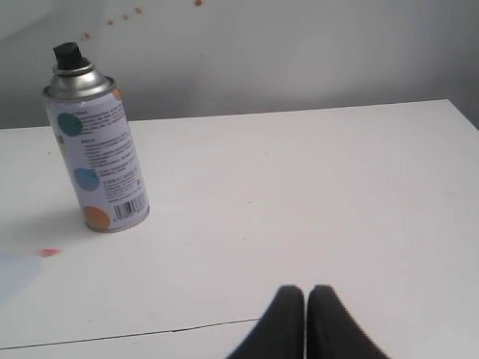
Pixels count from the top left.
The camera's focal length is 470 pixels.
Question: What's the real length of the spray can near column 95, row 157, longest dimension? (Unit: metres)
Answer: 0.17

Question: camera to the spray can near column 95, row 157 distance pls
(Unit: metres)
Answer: 0.41

